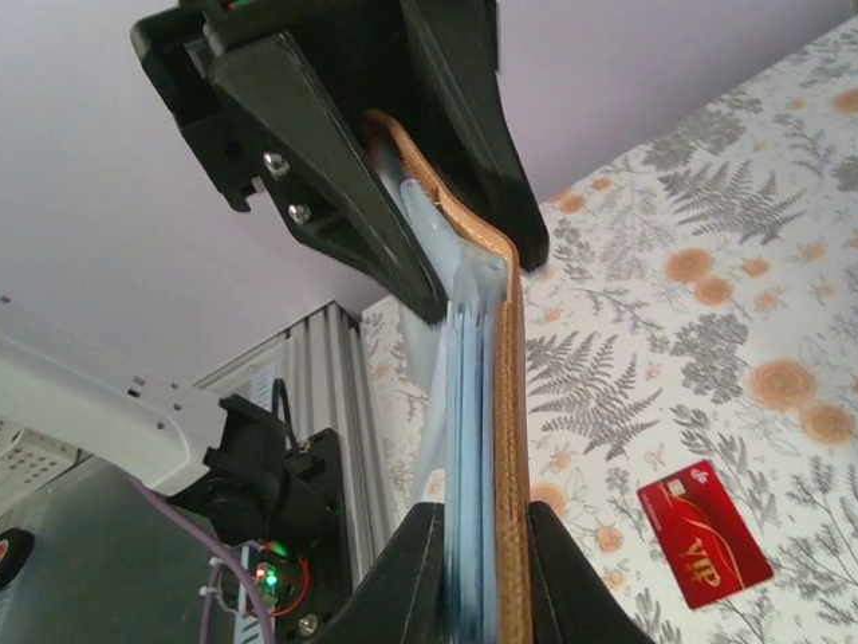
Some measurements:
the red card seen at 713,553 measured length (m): 0.08
